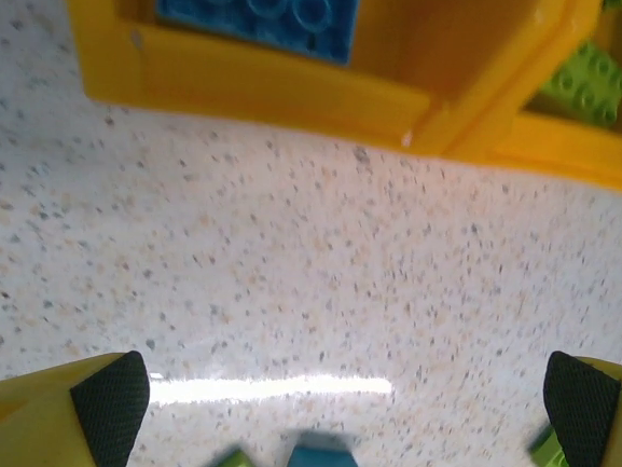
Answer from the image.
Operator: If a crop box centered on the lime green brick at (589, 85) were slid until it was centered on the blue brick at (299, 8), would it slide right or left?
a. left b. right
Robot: a
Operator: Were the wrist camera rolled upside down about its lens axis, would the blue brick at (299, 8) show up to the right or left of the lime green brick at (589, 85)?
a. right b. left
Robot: a
